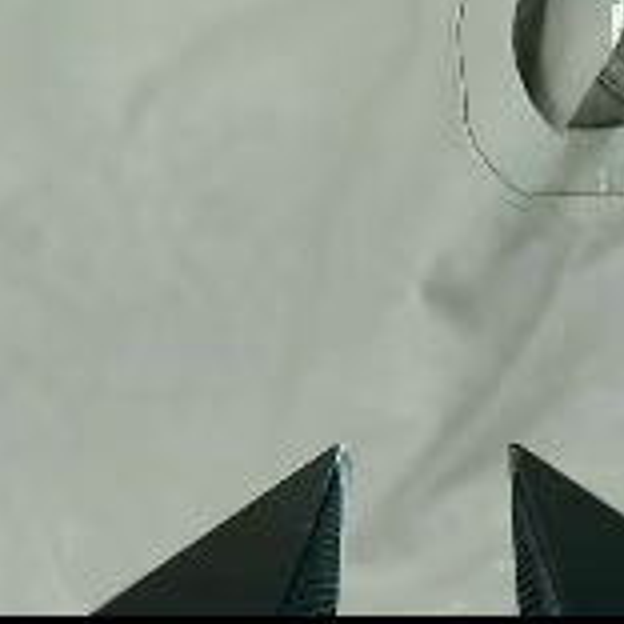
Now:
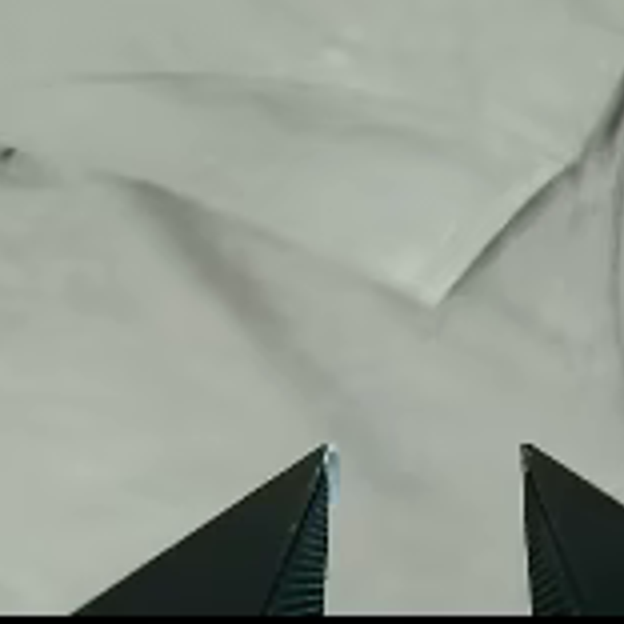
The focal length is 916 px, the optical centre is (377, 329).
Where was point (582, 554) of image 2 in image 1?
on the gripper
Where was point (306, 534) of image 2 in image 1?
on the gripper
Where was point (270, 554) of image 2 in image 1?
on the gripper
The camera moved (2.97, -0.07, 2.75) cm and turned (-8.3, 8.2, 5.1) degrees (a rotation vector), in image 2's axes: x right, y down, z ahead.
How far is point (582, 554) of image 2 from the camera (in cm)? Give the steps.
Match in image 1: it moves with the camera, so can't triangulate
Depth ≈ 13.0 cm
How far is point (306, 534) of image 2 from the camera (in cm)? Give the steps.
Match in image 1: it moves with the camera, so can't triangulate
Depth ≈ 13.9 cm
